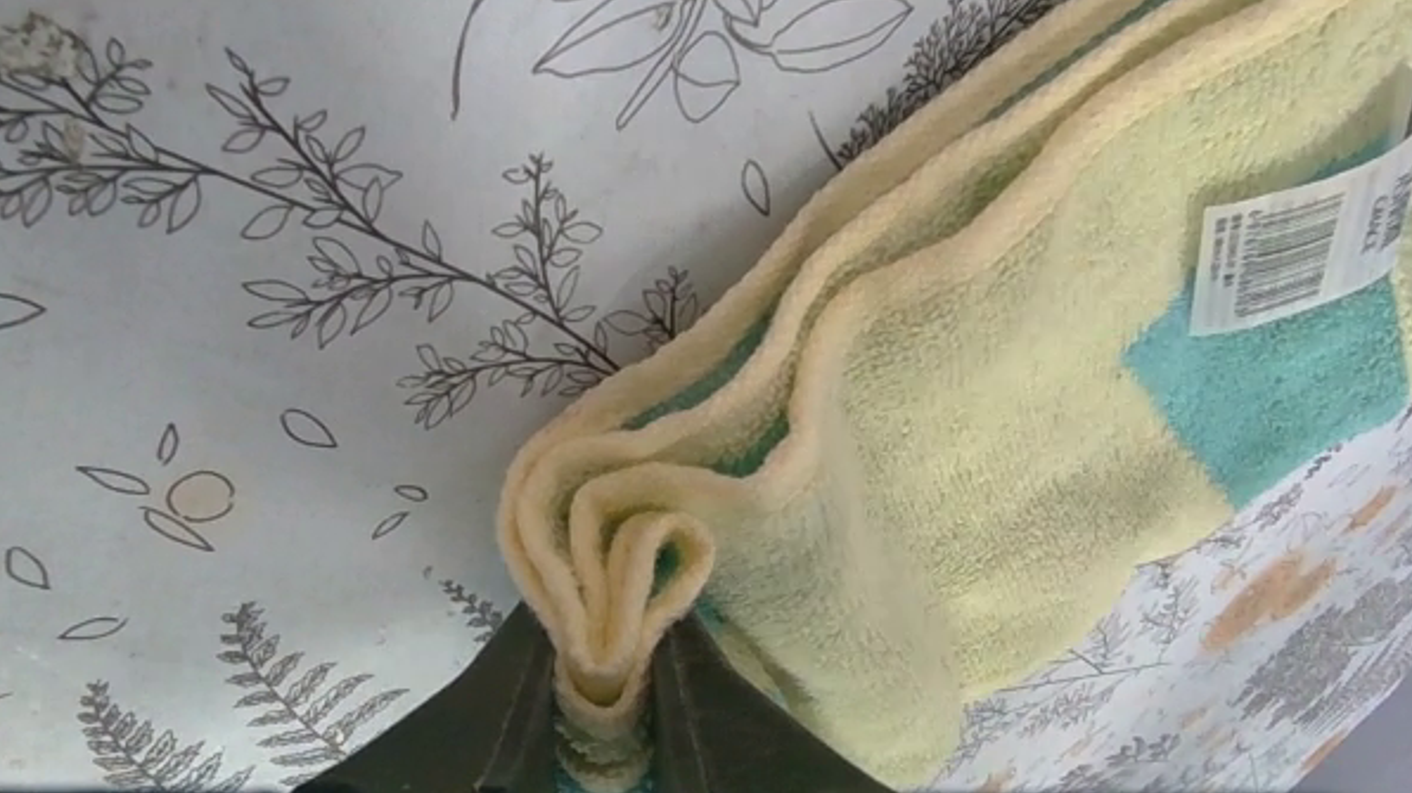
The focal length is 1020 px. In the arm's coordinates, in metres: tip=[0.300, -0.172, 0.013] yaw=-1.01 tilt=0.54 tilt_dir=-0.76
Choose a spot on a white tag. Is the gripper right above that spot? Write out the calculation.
White tag: at (1299, 247)
Where the gripper would land: (573, 561)
Gap right in the image ≈ 0.115 m
Gap up in the image ≈ 0.034 m
Image right, in the arm's axes = (cos(yaw), sin(yaw)) = (cos(-1.01), sin(-1.01)) = (0.532, -0.847)
Image up, in the arm's axes = (-sin(yaw), cos(yaw)) = (0.847, 0.532)
Move = gap right × image right + gap up × image up = 0.115 × (0.532, -0.847) + 0.034 × (0.847, 0.532) = (0.090, -0.079) m
Goal = tip + move = (0.300, -0.172) + (0.090, -0.079) = (0.390, -0.251) m
Length of the move = √(0.090² + (-0.079)²) = 0.120 m
Lined up (within 0.02 m)? 0.120 ≥ 0.02, so no
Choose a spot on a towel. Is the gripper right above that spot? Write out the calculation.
Towel: at (941, 427)
Where the gripper would land: (573, 561)
Gap right in the image ≈ 0.055 m
Gap up in the image ≈ 0.015 m
Image right, in the arm's axes = (cos(yaw), sin(yaw)) = (cos(-1.01), sin(-1.01)) = (0.532, -0.847)
Image up, in the arm's axes = (-sin(yaw), cos(yaw)) = (0.847, 0.532)
Move = gap right × image right + gap up × image up = 0.055 × (0.532, -0.847) + 0.015 × (0.847, 0.532) = (0.042, -0.039) m
Goal = tip + move = (0.300, -0.172) + (0.042, -0.039) = (0.342, -0.211) m
Length of the move = √(0.042² + (-0.039)²) = 0.057 m
Lined up (within 0.02 m)? 0.057 ≥ 0.02, so no
